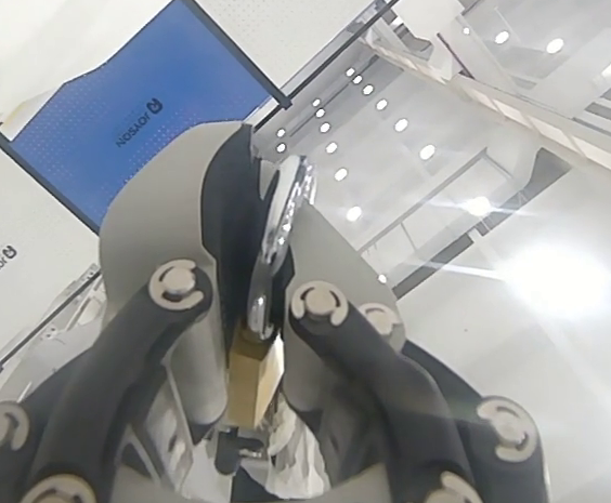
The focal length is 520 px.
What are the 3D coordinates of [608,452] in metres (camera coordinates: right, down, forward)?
(3.246, 2.154, 5.981)

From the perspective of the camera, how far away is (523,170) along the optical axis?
6.506m

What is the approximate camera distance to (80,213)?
3.296m

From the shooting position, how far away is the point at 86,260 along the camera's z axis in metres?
3.692

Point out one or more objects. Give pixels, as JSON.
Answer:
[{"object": "small rectangular brass padlock", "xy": [250, 369]}]

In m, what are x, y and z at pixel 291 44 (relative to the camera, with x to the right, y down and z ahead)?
(-0.072, -1.169, 2.823)

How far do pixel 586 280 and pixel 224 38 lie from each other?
16.355 ft

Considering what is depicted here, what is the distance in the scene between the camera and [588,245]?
5.892 metres

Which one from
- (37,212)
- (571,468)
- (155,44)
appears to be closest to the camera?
(155,44)

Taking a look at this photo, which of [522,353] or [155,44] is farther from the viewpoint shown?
[522,353]

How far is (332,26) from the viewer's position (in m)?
2.796

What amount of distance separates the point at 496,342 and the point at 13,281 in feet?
17.312

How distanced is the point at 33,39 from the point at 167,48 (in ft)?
9.249

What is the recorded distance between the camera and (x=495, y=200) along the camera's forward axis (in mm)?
6602

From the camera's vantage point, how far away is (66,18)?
0.283m

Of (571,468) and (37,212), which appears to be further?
(571,468)

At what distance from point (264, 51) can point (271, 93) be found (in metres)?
0.252

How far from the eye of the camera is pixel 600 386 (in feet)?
19.666
